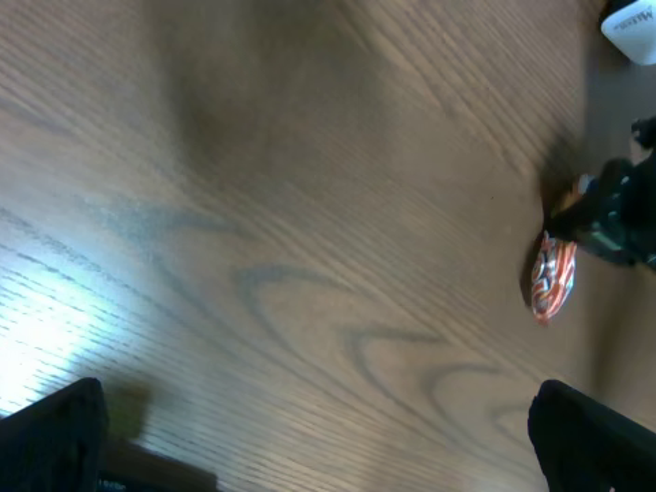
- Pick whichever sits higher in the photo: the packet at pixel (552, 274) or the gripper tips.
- In the photo, the packet at pixel (552, 274) appears higher than the gripper tips.
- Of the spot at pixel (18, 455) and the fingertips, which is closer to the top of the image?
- The fingertips are nearer the top of the image than the spot at pixel (18, 455).
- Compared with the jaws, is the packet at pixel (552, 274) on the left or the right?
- Right.
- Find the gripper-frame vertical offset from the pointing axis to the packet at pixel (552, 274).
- It's 14.8 centimetres down.
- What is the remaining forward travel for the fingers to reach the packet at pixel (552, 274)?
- 31.8 centimetres ahead.
